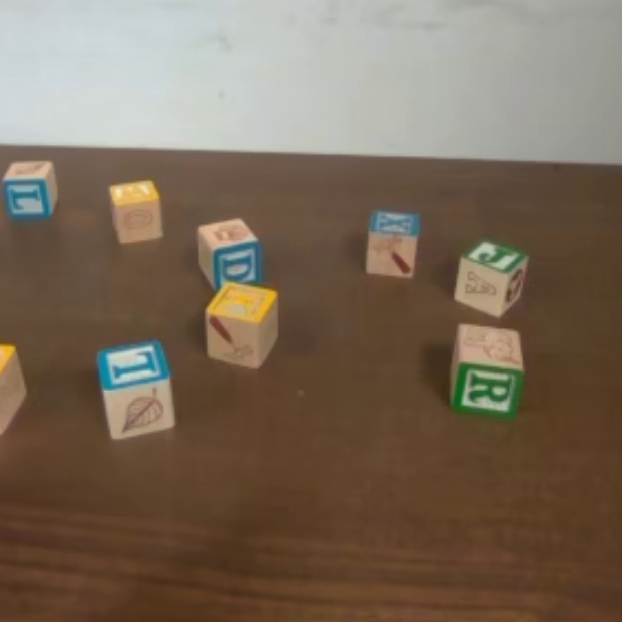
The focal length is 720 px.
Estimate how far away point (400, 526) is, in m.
0.292
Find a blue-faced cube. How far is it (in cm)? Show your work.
Pixel: (135, 371)
Endpoints: (129, 345), (145, 434)
Span in pixels = √((145 - 129)² + (434 - 345)²) = 90 px
Actual span ≈ 4.2 cm
Depth = focal length · actual span / span in pixels = 720 · 4.2 / 90 = 33.6 cm
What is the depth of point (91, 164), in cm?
61.1
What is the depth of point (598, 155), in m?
0.615
